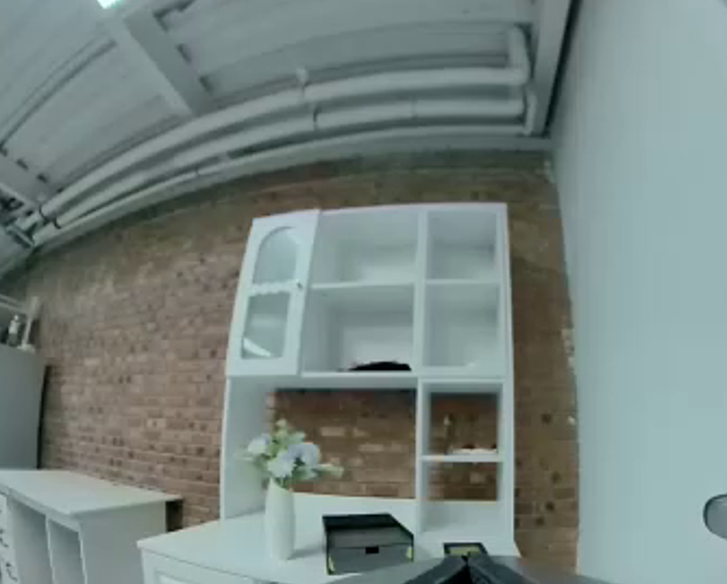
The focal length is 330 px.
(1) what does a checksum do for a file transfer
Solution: It lets you check whether the data got changed or corrupted along the way.
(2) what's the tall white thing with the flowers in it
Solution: a vase
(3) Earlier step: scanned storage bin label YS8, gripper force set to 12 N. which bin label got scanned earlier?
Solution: The scanned bin label was YS8.
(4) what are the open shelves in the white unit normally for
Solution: storing or displaying things
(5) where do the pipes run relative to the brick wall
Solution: The pipes run along the ceiling, near the top of the brick wall.
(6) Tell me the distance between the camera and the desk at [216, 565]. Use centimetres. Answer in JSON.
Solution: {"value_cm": 58}
